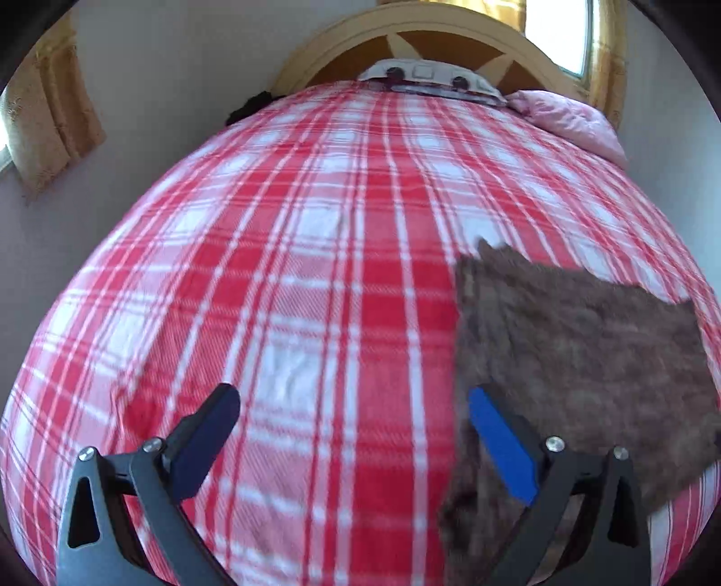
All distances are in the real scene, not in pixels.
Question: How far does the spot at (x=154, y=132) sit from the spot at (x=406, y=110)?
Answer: around 1200 mm

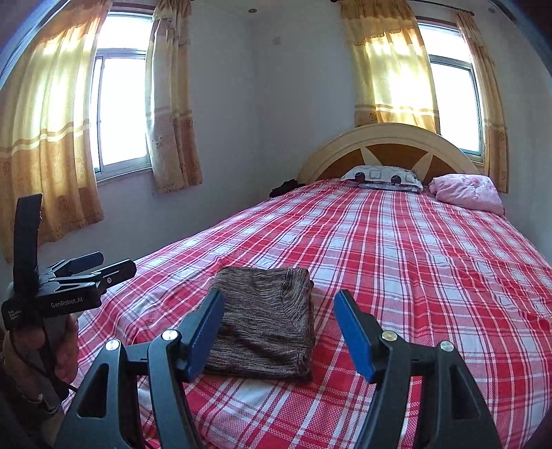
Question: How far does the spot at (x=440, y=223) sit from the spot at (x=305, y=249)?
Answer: around 640 mm

